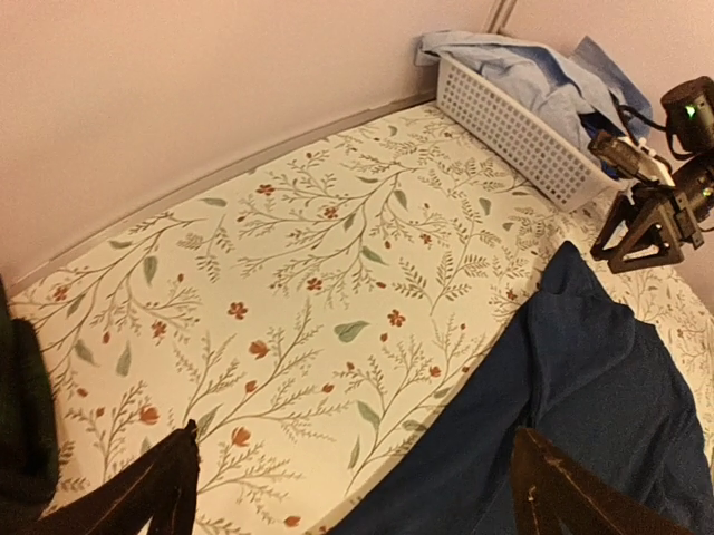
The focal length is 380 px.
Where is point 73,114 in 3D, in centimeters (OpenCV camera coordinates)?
(-22.6, -11.9, 23.3)

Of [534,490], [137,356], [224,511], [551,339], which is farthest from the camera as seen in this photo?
[551,339]

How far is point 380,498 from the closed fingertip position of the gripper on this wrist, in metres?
0.200

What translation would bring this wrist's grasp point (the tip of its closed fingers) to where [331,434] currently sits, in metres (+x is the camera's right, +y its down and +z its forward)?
(-0.017, 0.081, 0.180)

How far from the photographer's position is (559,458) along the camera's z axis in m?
0.072

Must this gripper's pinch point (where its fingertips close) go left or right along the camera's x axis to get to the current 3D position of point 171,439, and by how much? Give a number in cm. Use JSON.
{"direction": "left", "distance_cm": 4.7}

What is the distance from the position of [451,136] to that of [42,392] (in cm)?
58.5

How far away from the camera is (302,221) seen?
386 millimetres

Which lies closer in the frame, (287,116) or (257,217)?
(257,217)

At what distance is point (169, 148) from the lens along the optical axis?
33.9cm

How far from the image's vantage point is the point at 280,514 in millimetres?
231

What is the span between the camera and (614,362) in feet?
1.175

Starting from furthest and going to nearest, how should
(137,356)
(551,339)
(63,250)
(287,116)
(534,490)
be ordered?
(287,116) > (551,339) > (63,250) > (137,356) > (534,490)

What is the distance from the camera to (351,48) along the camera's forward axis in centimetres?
41.9

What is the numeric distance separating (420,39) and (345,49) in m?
0.157

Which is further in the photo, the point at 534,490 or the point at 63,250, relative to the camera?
the point at 63,250

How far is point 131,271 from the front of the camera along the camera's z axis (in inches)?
12.19

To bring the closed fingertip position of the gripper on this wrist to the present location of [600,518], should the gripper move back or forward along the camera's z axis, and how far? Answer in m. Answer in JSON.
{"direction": "back", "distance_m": 0.044}

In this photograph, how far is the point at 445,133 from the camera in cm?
54.3

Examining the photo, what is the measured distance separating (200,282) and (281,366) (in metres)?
0.105

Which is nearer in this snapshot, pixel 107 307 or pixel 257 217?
pixel 107 307

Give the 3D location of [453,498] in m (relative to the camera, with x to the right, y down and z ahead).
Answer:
(0.080, 0.189, 0.257)

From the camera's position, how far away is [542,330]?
36.0cm

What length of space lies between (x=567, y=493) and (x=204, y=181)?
1.342 ft

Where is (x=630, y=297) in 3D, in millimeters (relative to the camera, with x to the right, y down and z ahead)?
(395, 50, 443)

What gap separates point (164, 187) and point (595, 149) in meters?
0.440

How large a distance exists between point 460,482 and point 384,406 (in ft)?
0.301
